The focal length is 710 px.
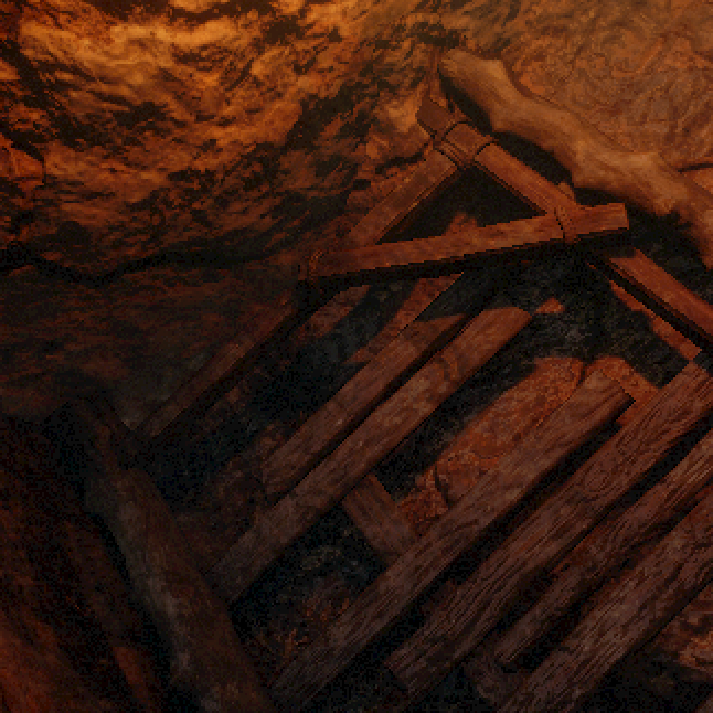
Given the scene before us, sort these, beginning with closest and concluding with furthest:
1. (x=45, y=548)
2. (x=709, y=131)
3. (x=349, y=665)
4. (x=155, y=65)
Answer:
(x=155, y=65), (x=349, y=665), (x=45, y=548), (x=709, y=131)

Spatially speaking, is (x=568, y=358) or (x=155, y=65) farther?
(x=568, y=358)

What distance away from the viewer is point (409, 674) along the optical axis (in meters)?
3.61

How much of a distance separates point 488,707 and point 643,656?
76 centimetres

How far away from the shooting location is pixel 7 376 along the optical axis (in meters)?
4.34

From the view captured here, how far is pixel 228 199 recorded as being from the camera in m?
4.30

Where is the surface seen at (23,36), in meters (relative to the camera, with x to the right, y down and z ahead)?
(-1.49, -1.45, 3.09)

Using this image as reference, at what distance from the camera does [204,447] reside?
17.1ft

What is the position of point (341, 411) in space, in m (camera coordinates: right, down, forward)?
(-0.08, 0.30, 4.24)

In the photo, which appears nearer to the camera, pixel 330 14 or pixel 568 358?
pixel 330 14

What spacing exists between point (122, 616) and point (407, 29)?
3814 mm

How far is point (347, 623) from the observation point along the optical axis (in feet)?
12.4

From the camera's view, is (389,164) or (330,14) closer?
(330,14)

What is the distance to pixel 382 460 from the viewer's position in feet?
13.4

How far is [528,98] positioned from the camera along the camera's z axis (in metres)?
4.28

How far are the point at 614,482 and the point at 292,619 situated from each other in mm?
2000

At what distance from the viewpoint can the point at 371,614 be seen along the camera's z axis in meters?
3.76

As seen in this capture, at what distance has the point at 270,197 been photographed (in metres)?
4.53

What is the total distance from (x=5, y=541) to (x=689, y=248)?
3877 millimetres

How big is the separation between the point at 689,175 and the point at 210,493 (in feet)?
12.5

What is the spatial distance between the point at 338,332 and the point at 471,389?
124 centimetres

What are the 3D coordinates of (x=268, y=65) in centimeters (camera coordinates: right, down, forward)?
(-50, -166, 387)

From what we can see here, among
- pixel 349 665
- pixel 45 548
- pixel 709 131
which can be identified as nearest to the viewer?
pixel 349 665
